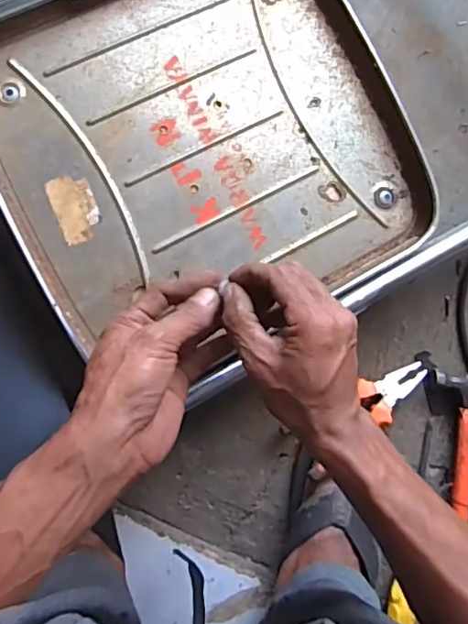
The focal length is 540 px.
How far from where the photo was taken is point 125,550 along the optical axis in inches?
23.14

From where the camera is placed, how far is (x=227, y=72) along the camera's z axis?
1.672 ft

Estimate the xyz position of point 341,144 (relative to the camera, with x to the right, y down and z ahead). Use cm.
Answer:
(11.1, -17.7, 53.5)

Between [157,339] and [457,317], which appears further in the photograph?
[457,317]

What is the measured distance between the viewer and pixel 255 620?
61.4 cm

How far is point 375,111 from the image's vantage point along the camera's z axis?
53.7 cm

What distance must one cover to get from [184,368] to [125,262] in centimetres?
13.8

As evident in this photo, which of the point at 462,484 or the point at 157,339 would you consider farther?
the point at 462,484

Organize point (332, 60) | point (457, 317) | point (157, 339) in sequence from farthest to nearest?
1. point (457, 317)
2. point (332, 60)
3. point (157, 339)

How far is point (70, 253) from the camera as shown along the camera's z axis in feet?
1.66

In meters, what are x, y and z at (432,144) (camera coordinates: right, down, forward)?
(0.224, -0.193, 0.582)

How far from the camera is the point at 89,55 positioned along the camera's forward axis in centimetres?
48.7

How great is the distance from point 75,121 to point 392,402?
1.396ft

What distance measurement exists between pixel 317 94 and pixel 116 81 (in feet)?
0.67

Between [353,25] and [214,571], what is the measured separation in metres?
0.57

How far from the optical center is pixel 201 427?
60.8cm

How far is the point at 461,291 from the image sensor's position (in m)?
0.60

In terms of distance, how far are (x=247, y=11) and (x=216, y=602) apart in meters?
0.60

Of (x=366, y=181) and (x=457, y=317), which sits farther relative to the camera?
(x=457, y=317)

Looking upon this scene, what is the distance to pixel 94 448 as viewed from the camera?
344 millimetres

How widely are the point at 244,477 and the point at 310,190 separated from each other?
1.017 feet

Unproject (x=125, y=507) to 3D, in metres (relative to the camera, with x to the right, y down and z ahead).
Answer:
(-0.109, 0.185, 0.593)

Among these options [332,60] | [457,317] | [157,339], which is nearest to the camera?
[157,339]
